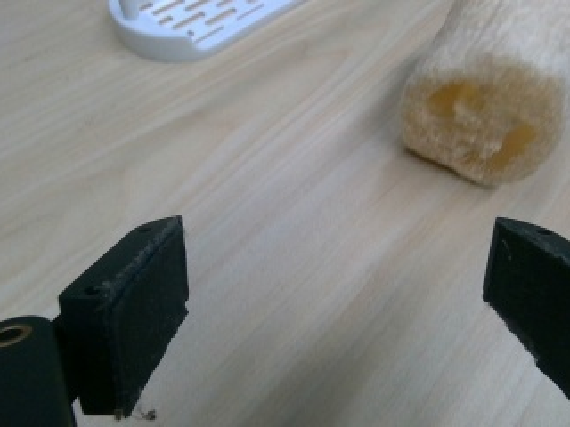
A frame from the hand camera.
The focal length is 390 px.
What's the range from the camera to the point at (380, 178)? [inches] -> Approximately 6.7 in.
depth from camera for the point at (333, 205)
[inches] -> Approximately 6.4 in.
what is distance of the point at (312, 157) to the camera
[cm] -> Approximately 17.5 cm.
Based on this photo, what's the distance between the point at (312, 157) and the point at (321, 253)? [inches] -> Approximately 1.9 in.
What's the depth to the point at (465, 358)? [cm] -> Approximately 13.3 cm.
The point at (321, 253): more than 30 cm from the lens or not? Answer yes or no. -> No.
